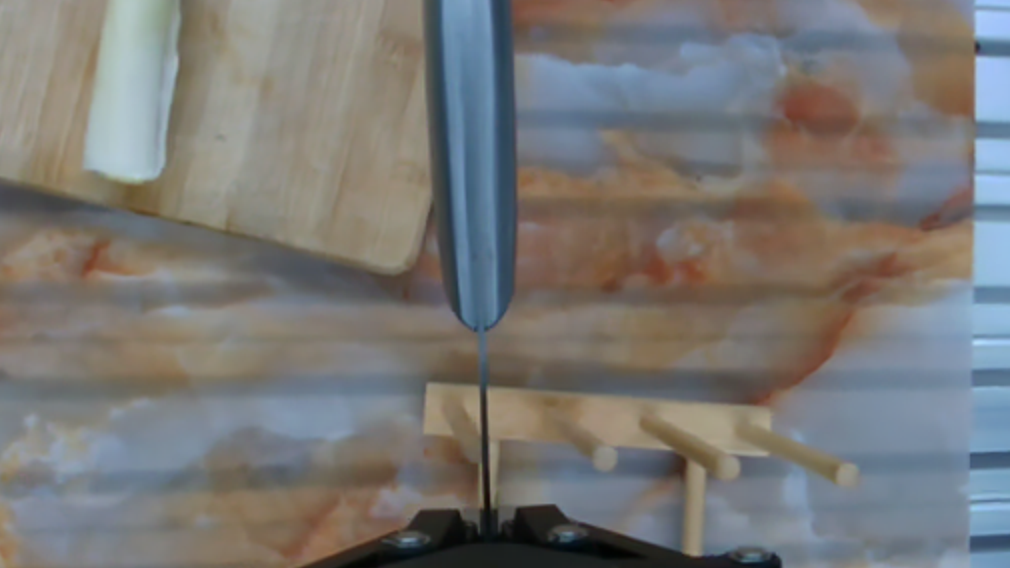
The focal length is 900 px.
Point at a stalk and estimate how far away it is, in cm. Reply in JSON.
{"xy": [137, 73], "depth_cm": 35.1}
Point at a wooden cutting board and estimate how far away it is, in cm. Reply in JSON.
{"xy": [297, 171], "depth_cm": 37.8}
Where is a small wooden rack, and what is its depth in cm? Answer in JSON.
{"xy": [599, 423], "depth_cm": 40.4}
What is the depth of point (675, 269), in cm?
41.8
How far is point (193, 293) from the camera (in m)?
0.389
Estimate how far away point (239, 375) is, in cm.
39.1
